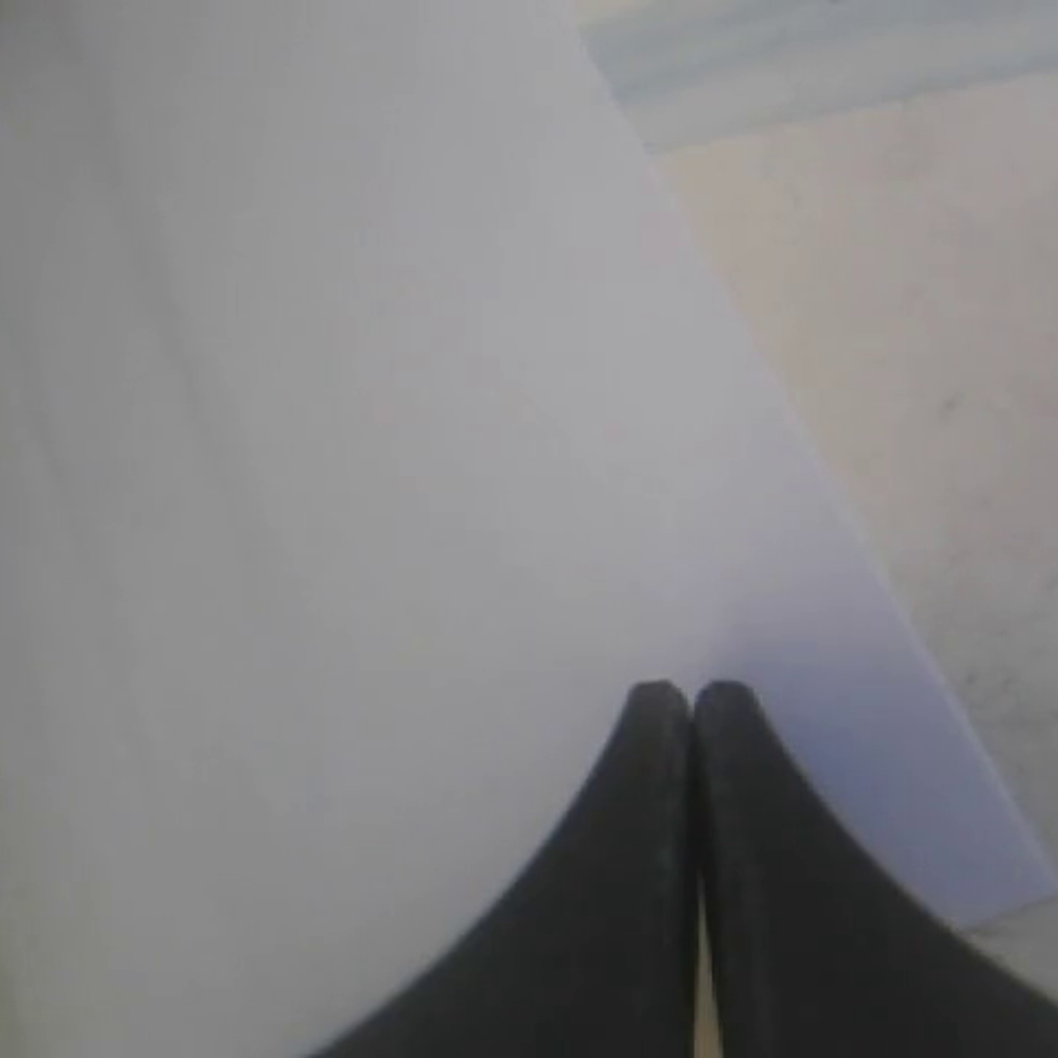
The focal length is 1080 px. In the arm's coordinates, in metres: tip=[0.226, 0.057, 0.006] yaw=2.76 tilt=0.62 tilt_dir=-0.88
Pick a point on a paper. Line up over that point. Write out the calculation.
Paper: at (391, 446)
Going straight down, the gripper lands at: (707, 775)
Error right in the picture ≈ -0.051 m
Error up in the picture ≈ 0.036 m
Picture right, in the arm's axes = (cos(yaw), sin(yaw)) = (cos(2.76), sin(2.76)) = (-0.928, 0.372)
Picture up, in the arm's axes = (-sin(yaw), cos(yaw)) = (-0.372, -0.928)
Move = error right · picture right + error up · picture up = -0.051 · (-0.928, 0.372) + 0.036 · (-0.372, -0.928) = (0.034, -0.052) m
New position = tip + move = (0.226, 0.057) + (0.034, -0.052) = (0.260, 0.005) m
Distance to move = √(0.034² + (-0.052)²) = 0.062 m
Lined up to begin with (within 0.02 m)? 0.062 ≥ 0.02, so no
